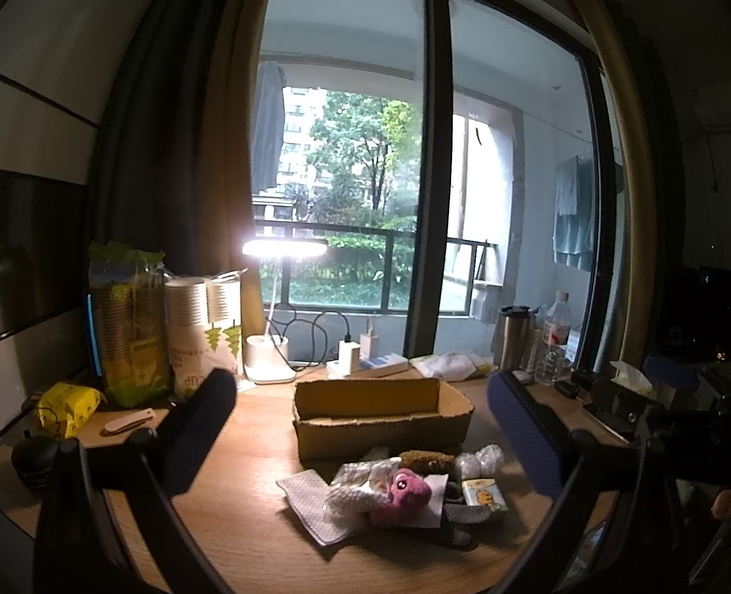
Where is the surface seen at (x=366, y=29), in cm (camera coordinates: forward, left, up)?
(69.2, -1.0, 85.4)

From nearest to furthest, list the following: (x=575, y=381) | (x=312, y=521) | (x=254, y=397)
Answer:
(x=312, y=521) → (x=254, y=397) → (x=575, y=381)

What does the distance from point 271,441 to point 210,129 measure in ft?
1.90

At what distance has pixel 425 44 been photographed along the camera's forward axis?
72.3cm

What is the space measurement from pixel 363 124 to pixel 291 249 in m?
0.50

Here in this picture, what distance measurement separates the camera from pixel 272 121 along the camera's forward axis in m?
0.71

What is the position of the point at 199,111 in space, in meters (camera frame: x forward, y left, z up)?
(0.465, 0.338, 0.378)

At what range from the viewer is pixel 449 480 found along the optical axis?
12.64 inches

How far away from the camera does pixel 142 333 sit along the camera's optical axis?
0.39 meters

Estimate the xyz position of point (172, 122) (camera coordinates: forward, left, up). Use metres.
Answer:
(0.453, 0.396, 0.355)

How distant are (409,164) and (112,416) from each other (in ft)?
3.04

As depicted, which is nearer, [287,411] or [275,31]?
[287,411]

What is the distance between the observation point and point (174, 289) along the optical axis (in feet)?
1.33

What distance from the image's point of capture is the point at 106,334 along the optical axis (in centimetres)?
33.4

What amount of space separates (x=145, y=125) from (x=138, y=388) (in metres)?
0.51

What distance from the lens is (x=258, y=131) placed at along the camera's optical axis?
0.70 meters

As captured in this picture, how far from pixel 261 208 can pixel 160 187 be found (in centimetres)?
30.4

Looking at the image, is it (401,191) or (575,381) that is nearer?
(575,381)

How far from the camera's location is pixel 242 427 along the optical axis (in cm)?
41.9

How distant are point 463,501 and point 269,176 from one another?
822 millimetres

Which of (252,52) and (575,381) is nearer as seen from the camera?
(252,52)

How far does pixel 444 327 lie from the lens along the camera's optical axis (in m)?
2.30

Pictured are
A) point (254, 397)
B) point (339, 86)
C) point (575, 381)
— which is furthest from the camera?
point (339, 86)
